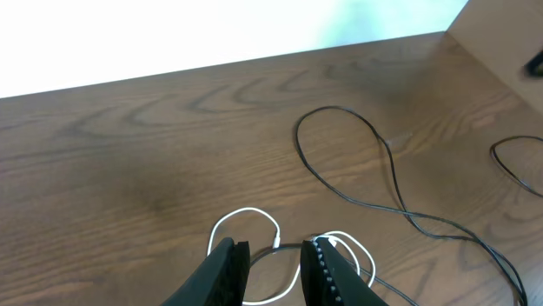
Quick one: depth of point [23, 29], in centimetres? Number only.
42

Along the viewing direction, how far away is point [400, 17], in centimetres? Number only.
77

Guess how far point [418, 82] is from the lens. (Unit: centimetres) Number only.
74

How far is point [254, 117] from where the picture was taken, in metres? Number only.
0.56

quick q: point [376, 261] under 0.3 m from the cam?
no

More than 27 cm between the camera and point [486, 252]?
yes

